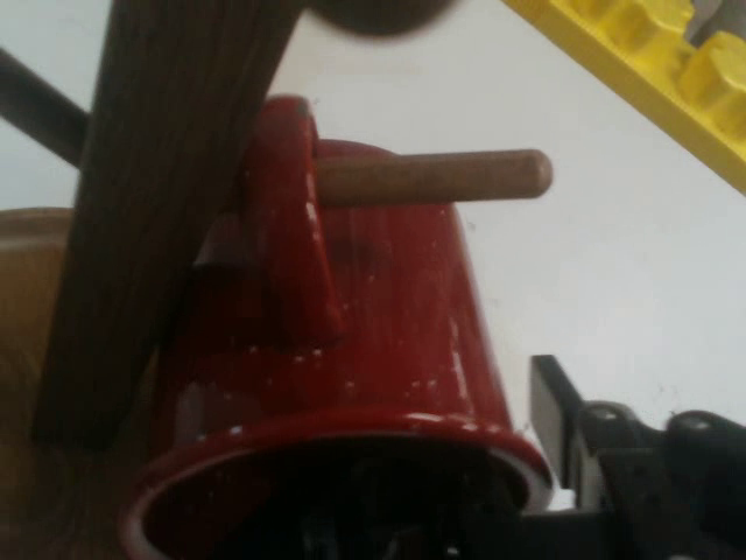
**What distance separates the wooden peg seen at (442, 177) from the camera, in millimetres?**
Roughly 130 mm.

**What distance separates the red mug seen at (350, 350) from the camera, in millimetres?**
Roughly 128 mm.

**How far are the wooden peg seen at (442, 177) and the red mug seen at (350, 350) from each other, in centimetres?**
Roughly 3.6 cm.

